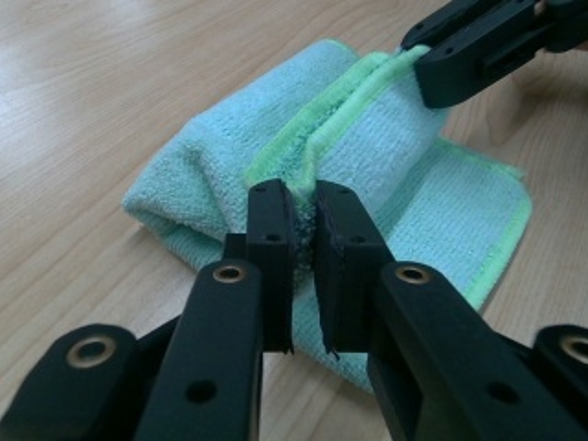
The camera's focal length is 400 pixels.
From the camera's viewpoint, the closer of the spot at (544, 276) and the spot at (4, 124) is the spot at (544, 276).
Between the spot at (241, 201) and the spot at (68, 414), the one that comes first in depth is the spot at (68, 414).
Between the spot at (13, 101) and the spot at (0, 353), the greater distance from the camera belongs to the spot at (13, 101).
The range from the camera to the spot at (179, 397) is 0.047 meters.
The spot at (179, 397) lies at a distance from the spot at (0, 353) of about 0.120 meters.
